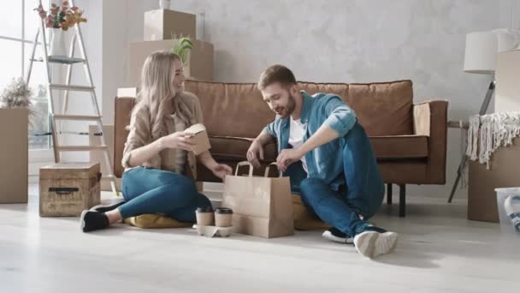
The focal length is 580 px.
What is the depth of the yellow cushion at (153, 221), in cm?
283.0
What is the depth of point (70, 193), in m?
3.162
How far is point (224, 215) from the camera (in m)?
2.584
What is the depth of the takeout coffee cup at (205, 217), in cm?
263.9
